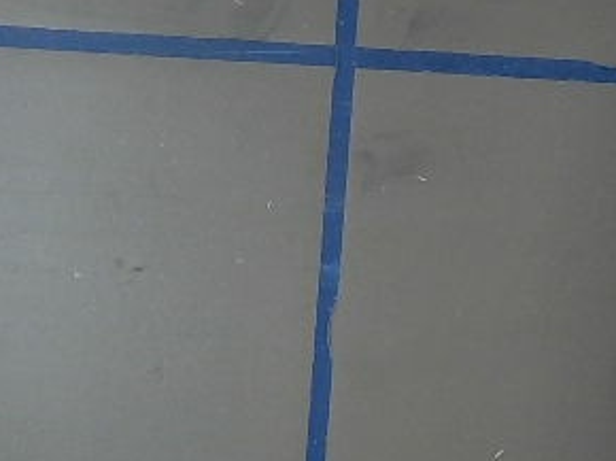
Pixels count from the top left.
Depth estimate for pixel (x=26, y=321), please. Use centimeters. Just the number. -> 48.9
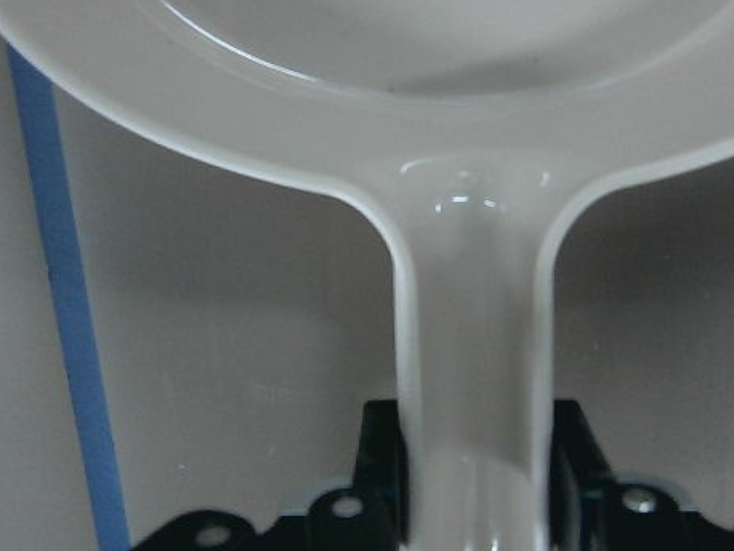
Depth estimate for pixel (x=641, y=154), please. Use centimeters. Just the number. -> 14.1
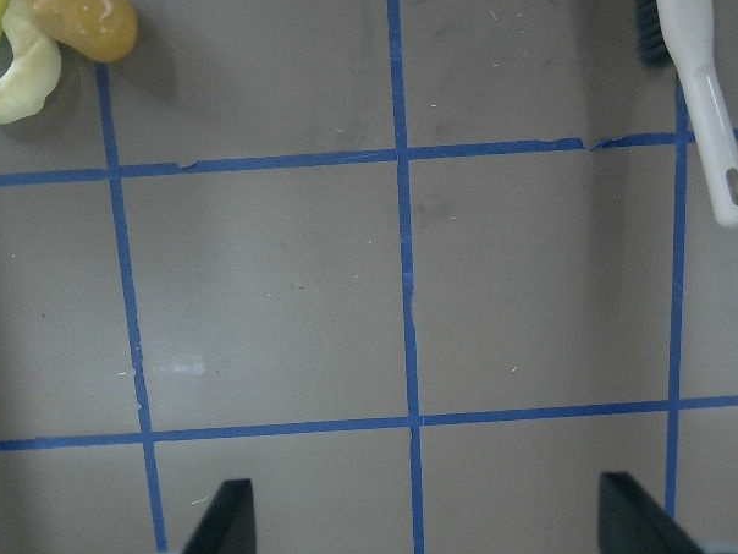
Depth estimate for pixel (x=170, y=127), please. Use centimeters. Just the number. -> 47.6
